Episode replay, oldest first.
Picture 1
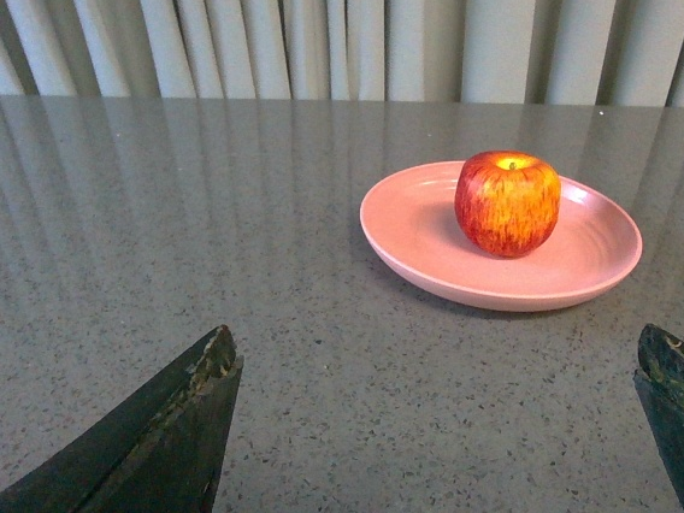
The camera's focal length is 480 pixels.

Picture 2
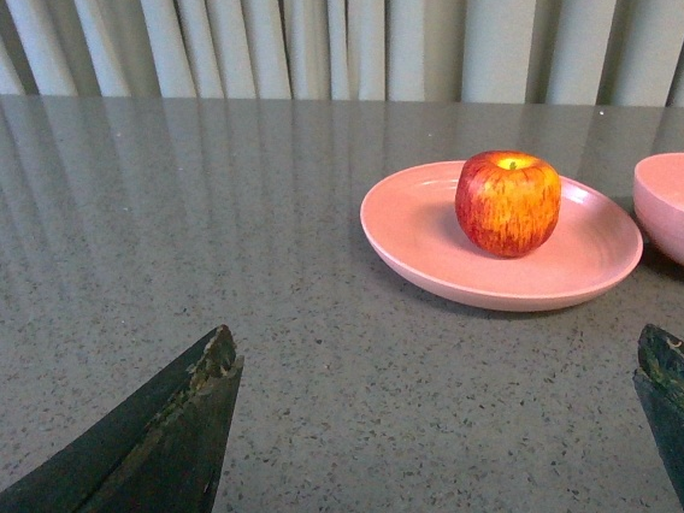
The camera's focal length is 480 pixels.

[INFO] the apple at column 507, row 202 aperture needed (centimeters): 6.9
